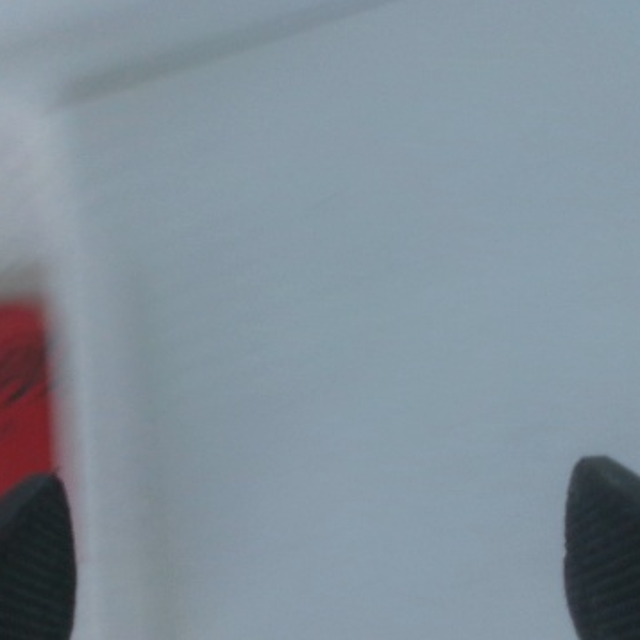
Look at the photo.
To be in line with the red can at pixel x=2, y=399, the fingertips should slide 5.8 in to the left.
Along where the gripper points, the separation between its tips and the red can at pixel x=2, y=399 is 10.4 in.
